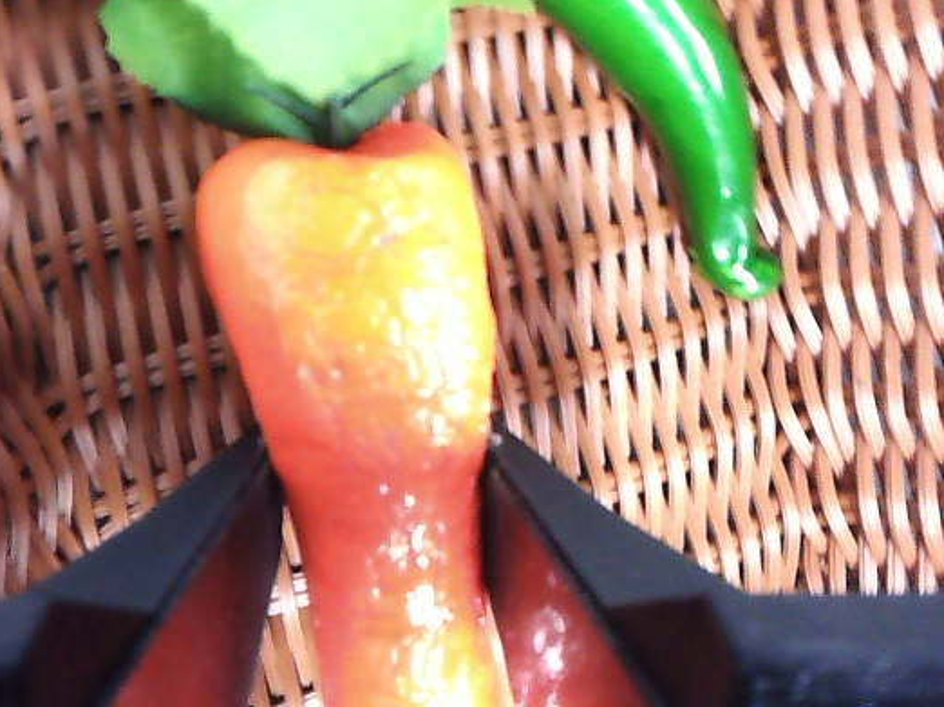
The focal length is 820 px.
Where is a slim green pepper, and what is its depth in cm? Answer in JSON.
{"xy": [603, 2], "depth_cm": 12.8}
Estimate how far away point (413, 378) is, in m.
0.098
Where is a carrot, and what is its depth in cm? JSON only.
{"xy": [346, 380], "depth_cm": 9.8}
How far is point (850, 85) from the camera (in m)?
0.145
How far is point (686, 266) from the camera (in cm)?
15.2
